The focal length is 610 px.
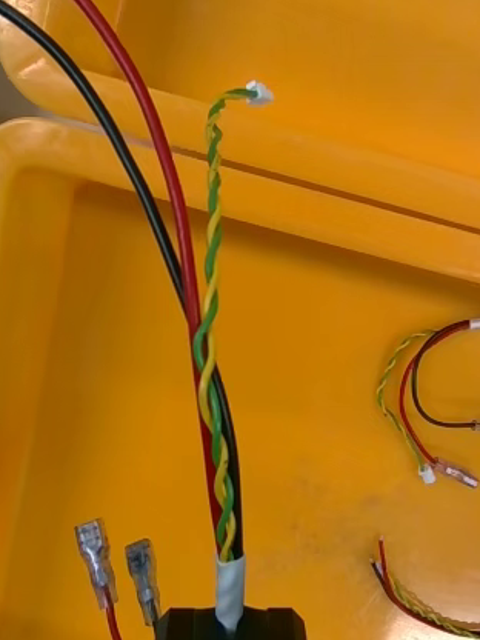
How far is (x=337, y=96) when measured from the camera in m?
0.246

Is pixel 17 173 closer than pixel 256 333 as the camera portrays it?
Yes

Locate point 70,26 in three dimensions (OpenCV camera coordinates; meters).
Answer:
(-0.055, -0.094, 0.195)

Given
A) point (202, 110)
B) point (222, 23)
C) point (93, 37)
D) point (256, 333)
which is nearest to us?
point (202, 110)

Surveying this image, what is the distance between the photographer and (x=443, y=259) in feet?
0.643

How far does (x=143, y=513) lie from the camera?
11.39 inches

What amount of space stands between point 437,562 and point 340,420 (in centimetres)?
8.7

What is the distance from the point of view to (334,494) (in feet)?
0.929

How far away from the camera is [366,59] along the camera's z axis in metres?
0.243

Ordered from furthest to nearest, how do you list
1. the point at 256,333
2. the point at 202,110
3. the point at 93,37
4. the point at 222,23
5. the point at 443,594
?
the point at 443,594, the point at 256,333, the point at 222,23, the point at 93,37, the point at 202,110

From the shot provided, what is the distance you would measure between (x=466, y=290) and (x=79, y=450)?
0.621 ft

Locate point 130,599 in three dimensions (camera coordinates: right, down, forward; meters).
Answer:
(-0.055, 0.140, 0.300)

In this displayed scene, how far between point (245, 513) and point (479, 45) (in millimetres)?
224

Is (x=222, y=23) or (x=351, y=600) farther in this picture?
(x=351, y=600)

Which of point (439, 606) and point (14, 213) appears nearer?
point (14, 213)

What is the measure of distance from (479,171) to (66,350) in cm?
19.3

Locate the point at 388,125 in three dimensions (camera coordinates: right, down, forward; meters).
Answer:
(0.060, -0.079, 0.248)

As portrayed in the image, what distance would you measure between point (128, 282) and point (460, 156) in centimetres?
14.9

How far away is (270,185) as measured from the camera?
19.2 cm

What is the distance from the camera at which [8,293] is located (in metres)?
0.216

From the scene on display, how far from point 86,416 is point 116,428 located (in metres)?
0.015

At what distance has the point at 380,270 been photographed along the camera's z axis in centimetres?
26.1

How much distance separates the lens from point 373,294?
0.263m
